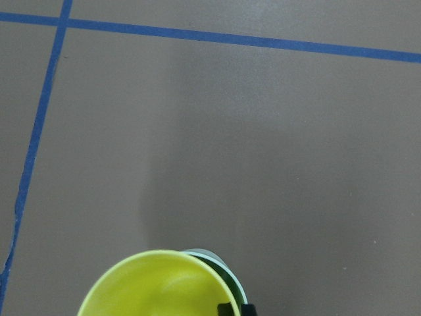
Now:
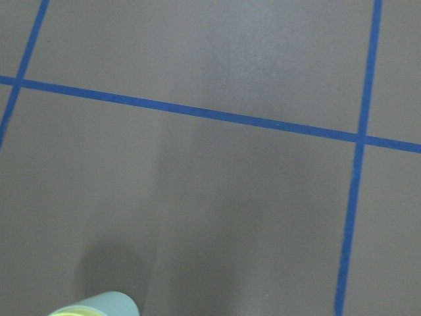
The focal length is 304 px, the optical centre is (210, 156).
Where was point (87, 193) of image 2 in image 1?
[152, 138]
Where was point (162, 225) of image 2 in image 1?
[240, 169]
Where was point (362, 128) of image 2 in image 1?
out of view
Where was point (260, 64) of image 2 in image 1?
out of view
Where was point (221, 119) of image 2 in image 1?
[297, 48]
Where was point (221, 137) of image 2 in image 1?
[299, 69]
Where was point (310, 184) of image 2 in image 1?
[406, 114]
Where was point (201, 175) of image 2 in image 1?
[280, 111]
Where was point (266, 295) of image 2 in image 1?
[367, 239]
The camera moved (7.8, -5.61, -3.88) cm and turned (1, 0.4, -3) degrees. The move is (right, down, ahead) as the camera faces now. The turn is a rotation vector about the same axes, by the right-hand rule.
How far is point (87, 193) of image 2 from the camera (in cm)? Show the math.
Match in image 1: (152, 138)
Lens distortion: small
Corrected for the turn = (152, 138) rotated by (-1, -0.4, 3) degrees = (151, 140)
Shift in x = 151 - 87 = 64 px
Pixels from centre = 151 - 210 = -59 px
Depth = (focal length * move right - pixels from centre * move ahead) / shift = (304 * 7.8 - (-59) * (-3.88)) / 64 = (2371.2 - 228.92) / 64 = 2142.28 / 64 = 33.5 cm
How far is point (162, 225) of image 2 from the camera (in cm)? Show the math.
Match in image 1: (240, 169)
Lens distortion: small
Corrected for the turn = (240, 169) rotated by (-1, -0.4, 3) degrees = (237, 176)
Shift in x = 237 - 162 = 75 px
Pixels from centre = 237 - 210 = 27 px
Depth = (focal length * move right - pixels from centre * move ahead) / shift = (304 * 7.8 - 27 * (-3.88)) / 75 = (2371.2 - (-104.76)) / 75 = 2475.96 / 75 = 33.0 cm
